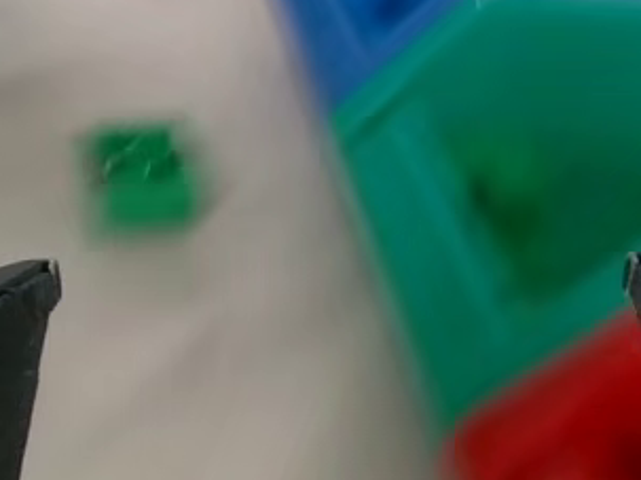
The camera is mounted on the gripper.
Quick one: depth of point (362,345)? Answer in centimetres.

About 23.6 centimetres.

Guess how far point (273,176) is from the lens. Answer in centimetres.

It's roughly 29.2 centimetres from the lens.

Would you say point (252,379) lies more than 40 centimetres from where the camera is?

no

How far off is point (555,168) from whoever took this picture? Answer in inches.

10.9 inches, roughly.

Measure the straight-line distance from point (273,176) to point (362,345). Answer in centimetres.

I get 8.2 centimetres.

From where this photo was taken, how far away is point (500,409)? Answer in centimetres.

It's roughly 16.9 centimetres from the lens.

